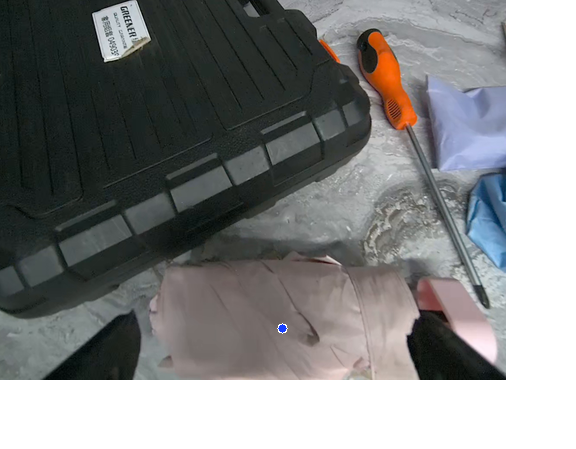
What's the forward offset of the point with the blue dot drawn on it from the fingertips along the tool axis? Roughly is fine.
Roughly 40 millimeters
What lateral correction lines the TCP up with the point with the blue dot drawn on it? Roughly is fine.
Right 3 millimeters
